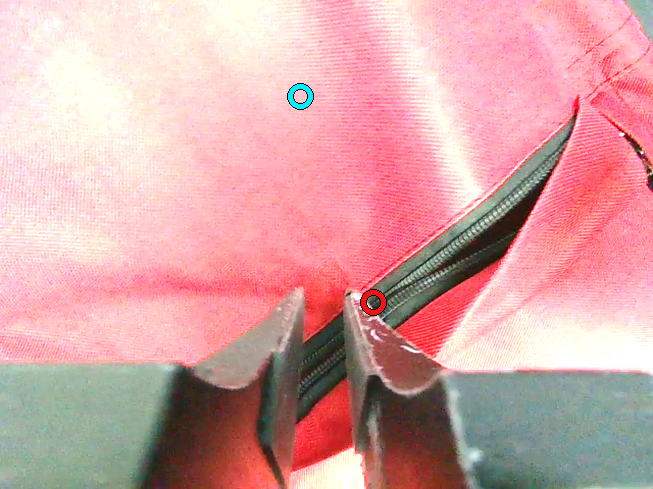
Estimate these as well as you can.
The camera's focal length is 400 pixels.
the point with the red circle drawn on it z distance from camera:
14.9 centimetres
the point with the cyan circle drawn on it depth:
14.2 centimetres
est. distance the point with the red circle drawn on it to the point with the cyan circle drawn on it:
8.0 centimetres
